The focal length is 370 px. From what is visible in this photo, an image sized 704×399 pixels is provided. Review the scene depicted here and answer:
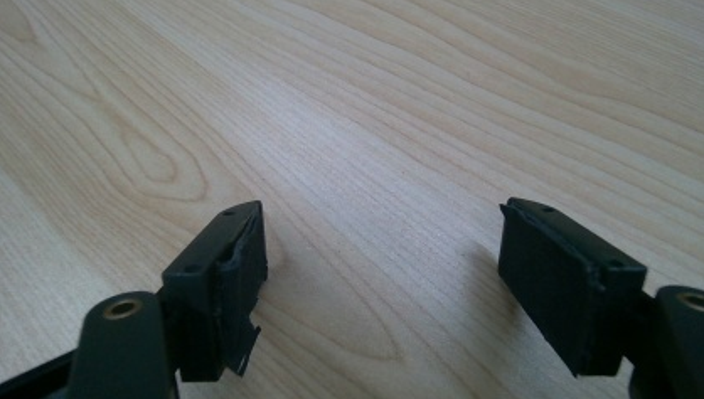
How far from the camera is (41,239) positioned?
111mm

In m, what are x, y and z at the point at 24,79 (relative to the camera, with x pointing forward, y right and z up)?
(0.146, -0.131, 0.048)

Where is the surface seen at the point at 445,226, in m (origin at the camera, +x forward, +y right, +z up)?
(0.116, 0.030, -0.009)

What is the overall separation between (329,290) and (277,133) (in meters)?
0.060

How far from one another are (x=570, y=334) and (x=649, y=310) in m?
0.013

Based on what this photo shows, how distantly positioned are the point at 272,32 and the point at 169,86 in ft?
0.163

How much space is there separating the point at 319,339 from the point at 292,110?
0.083 metres

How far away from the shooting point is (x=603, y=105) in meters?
0.141

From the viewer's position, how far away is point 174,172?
124 millimetres

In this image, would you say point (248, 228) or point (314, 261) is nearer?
point (248, 228)

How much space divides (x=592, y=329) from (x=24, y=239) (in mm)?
151

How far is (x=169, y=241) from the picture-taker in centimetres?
11.2

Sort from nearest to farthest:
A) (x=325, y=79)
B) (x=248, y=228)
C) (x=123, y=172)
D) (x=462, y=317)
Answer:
(x=248, y=228) < (x=462, y=317) < (x=123, y=172) < (x=325, y=79)

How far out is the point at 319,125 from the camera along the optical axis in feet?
0.441

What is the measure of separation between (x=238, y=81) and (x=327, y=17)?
0.054m

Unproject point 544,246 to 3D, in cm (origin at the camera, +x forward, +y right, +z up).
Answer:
(7.5, 4.0, -1.0)

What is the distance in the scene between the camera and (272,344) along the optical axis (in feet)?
0.324

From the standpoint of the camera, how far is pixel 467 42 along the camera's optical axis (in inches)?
6.21

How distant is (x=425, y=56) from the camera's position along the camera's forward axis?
6.03 inches

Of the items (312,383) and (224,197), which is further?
(224,197)

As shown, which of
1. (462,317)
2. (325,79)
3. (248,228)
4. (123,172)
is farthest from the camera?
(325,79)

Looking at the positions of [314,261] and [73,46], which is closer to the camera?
[314,261]

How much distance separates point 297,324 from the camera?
0.101 m
